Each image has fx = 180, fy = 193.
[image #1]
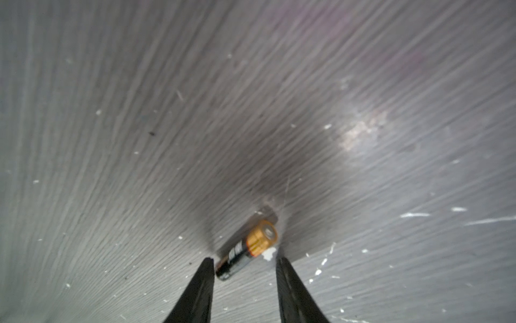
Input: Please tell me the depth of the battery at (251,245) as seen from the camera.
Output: 85 millimeters.
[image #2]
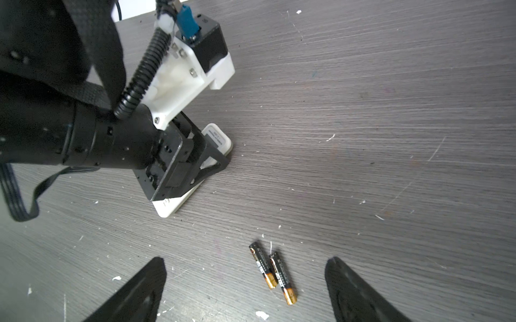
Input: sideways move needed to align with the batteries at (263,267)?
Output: Right 20 millimeters.
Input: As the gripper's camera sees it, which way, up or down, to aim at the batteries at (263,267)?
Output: Down.
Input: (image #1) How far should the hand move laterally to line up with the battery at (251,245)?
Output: Right 3 millimeters.
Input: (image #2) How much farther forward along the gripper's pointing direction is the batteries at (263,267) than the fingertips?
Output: 59 millimeters.
